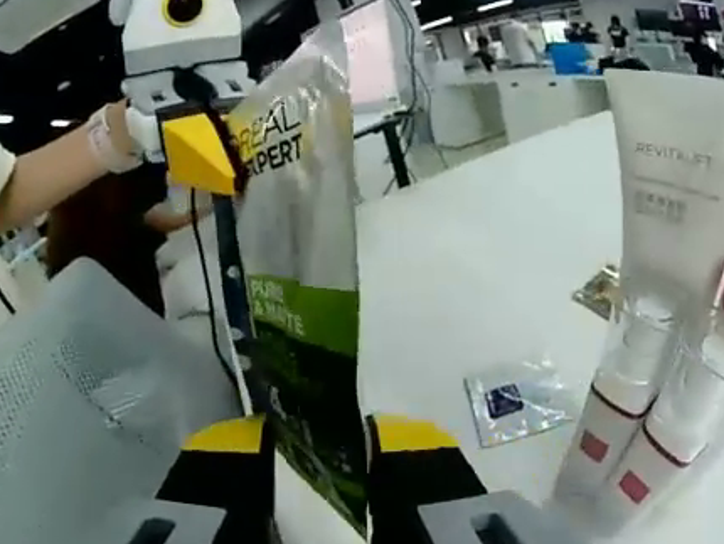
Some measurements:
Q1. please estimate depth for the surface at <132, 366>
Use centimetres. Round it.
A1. about 22 centimetres

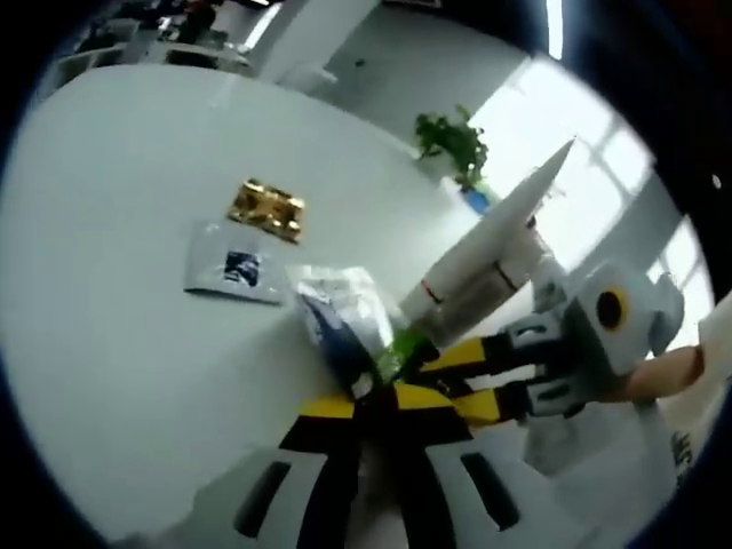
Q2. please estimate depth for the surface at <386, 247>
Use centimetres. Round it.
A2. about 26 centimetres

